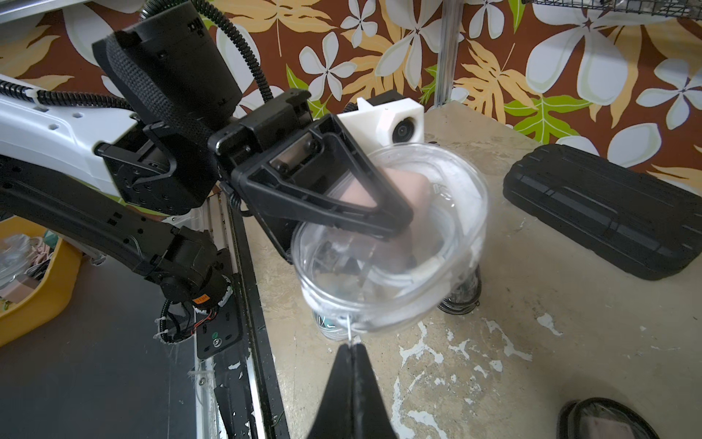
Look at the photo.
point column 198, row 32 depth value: 15.5 centimetres
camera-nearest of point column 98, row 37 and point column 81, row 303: point column 98, row 37
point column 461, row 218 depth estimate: 11.3 centimetres
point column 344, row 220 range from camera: 10.8 centimetres
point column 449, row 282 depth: 10.0 centimetres
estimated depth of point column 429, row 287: 9.9 centimetres
